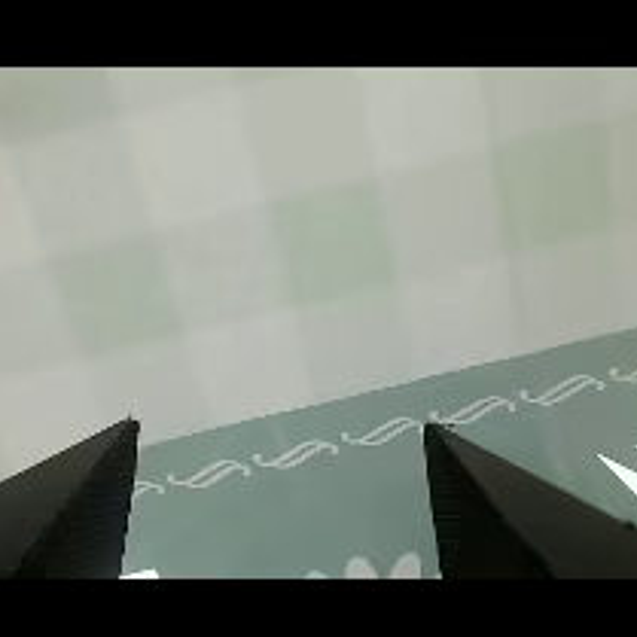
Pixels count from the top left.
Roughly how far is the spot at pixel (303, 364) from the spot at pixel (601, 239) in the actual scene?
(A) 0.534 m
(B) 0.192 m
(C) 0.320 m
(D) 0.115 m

(D)

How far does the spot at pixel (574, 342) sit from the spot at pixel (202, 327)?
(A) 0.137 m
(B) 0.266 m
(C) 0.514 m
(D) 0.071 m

(A)

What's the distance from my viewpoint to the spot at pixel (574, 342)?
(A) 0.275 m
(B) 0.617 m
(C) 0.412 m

(A)

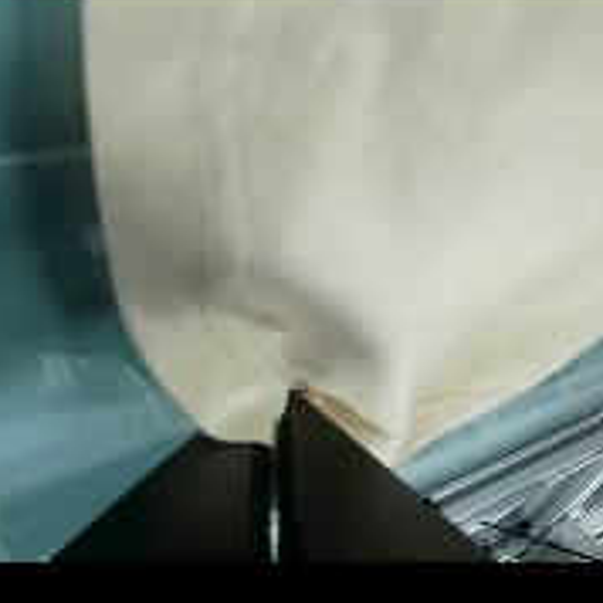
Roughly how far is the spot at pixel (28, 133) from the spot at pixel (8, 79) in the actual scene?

0.008 m

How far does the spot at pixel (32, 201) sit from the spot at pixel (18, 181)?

0.004 m

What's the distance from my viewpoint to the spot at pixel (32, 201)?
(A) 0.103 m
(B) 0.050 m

(A)

